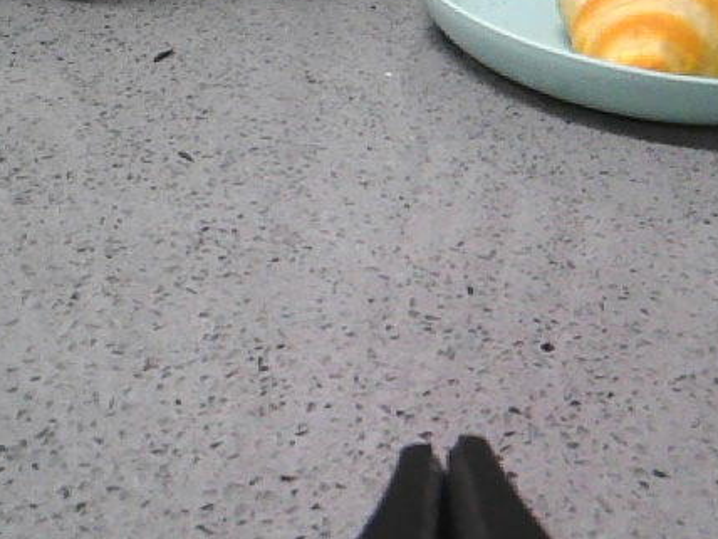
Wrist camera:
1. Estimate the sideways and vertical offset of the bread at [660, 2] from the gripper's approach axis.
right by 81 millimetres, up by 59 millimetres
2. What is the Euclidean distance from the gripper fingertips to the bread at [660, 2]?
245 millimetres
